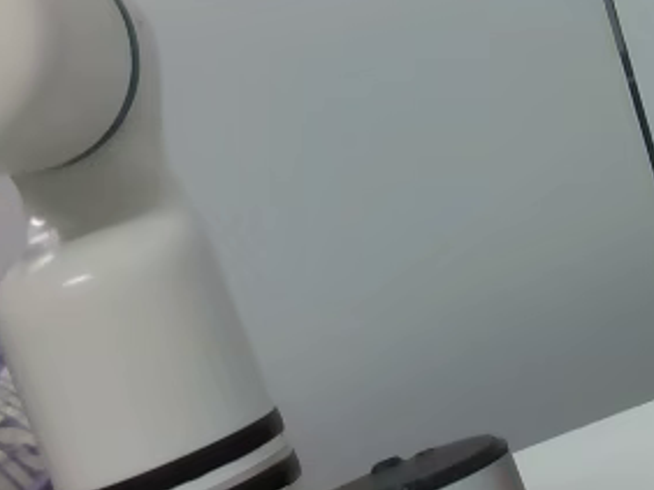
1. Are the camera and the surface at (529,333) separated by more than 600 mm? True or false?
true
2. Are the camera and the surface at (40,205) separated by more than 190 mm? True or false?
true
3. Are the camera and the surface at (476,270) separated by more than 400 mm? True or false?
true
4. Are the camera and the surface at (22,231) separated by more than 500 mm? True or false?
true
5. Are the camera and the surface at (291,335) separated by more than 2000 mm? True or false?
false
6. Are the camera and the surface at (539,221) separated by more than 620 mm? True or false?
true
